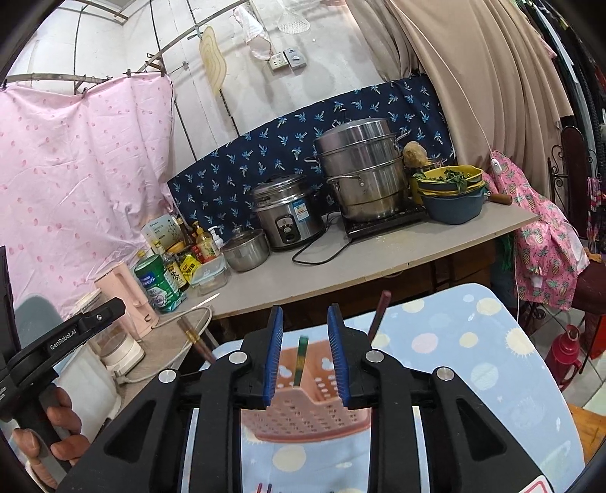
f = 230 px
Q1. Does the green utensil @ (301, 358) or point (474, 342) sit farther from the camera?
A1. point (474, 342)

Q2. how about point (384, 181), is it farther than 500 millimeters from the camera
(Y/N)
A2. Y

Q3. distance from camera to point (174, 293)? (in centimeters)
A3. 79 centimeters

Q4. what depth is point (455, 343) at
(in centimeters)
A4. 31 centimeters

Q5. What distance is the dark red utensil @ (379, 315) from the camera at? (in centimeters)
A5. 19 centimeters

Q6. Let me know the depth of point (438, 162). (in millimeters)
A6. 763 millimeters

